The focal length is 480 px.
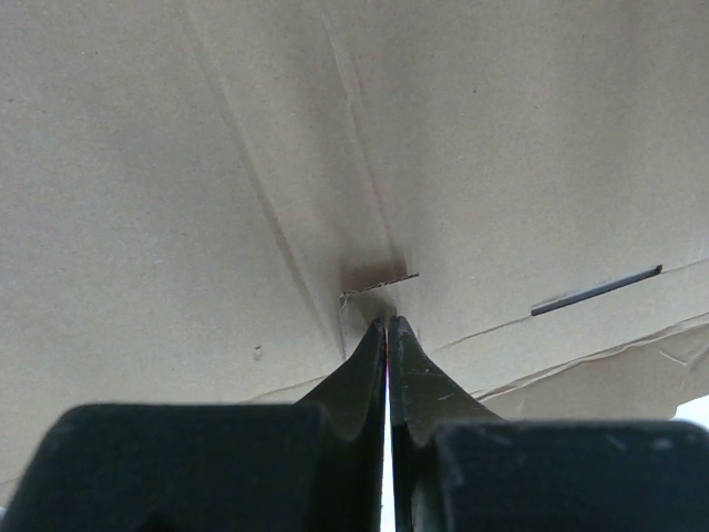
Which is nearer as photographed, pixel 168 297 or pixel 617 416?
pixel 617 416

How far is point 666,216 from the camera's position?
15.2 centimetres

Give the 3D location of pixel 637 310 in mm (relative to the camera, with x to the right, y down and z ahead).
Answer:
(108, 17, 174)

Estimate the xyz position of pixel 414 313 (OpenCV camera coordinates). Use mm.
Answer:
(20, 16, 159)

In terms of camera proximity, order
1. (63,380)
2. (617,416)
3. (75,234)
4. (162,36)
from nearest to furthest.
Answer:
(617,416) → (162,36) → (75,234) → (63,380)

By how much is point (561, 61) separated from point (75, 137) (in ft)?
0.398

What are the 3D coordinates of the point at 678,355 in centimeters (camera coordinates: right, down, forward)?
(13.2, 3.6, 18.4)

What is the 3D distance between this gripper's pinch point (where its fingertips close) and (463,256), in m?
0.032

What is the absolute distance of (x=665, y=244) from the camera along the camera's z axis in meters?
0.158

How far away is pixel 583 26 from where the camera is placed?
0.117 meters

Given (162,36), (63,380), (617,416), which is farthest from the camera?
(63,380)

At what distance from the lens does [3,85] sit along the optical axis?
4.28 inches

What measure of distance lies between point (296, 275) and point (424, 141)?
5.4cm

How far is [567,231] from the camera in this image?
0.492ft

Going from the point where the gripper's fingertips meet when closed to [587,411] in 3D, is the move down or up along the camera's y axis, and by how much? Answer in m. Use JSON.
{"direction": "down", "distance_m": 0.040}

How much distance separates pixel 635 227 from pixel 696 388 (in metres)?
0.087

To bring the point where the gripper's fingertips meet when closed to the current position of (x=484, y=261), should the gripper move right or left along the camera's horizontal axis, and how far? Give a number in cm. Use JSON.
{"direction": "right", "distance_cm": 3.1}

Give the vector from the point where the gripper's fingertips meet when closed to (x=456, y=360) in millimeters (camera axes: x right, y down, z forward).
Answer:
(27, 16, 25)

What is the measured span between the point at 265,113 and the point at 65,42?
0.141ft

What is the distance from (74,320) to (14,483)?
79 millimetres

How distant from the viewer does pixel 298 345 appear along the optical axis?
6.27 inches

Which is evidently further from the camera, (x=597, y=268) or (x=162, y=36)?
(x=597, y=268)

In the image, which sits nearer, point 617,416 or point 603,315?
point 617,416

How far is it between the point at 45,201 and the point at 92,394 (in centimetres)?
6.7

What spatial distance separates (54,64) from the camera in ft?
0.352

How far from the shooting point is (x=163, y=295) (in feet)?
0.466

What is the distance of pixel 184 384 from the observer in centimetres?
16.2
